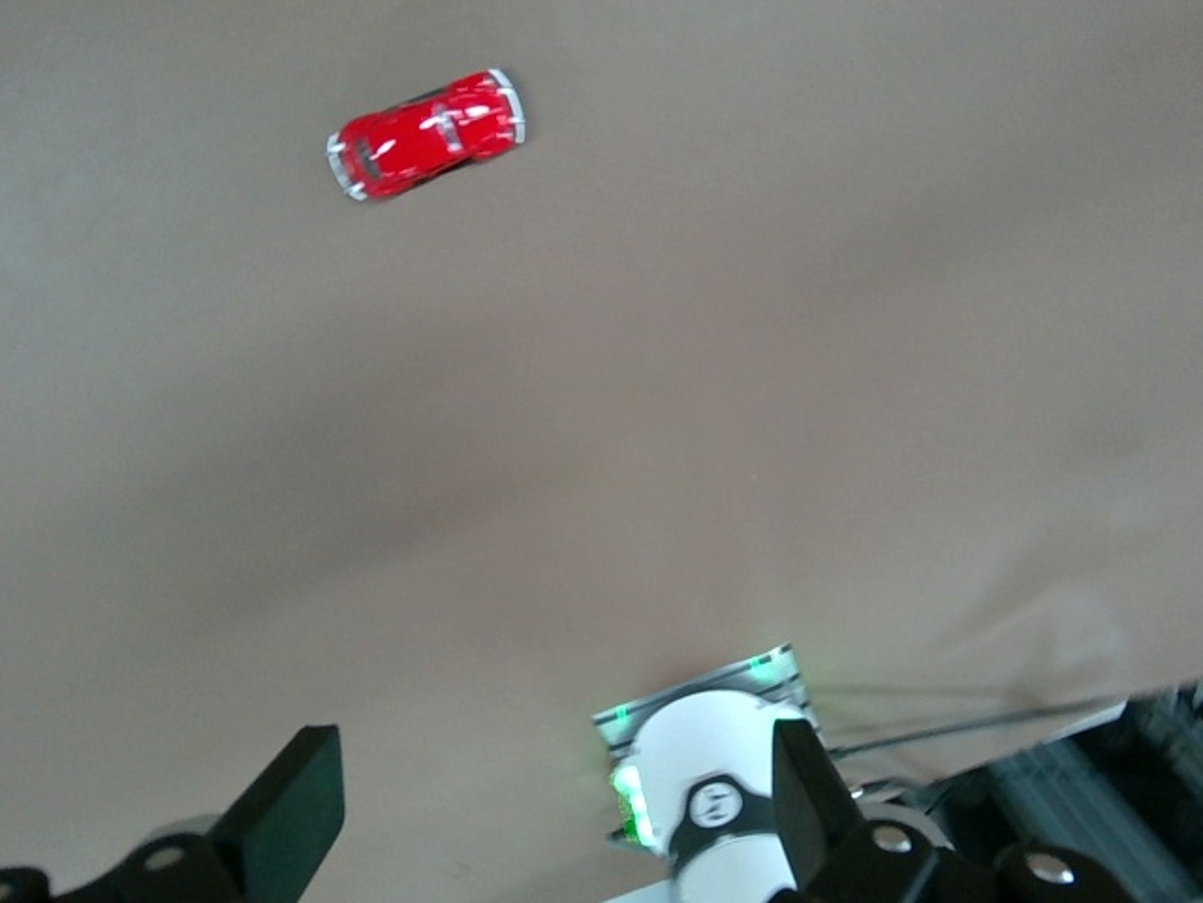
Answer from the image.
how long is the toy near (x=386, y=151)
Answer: 12.2 cm
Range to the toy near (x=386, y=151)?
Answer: 42.9 cm
